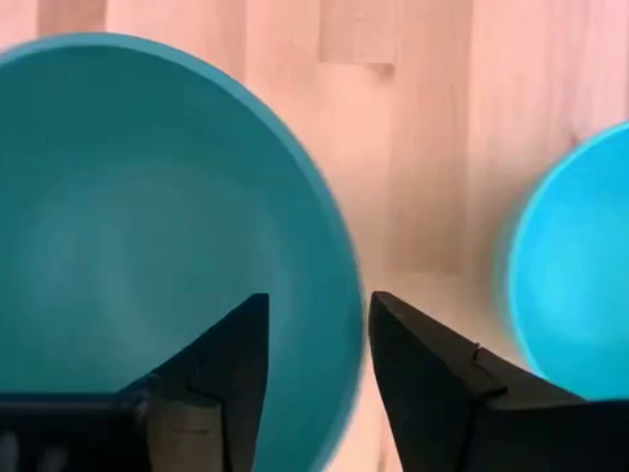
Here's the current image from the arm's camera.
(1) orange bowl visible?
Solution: Nope.
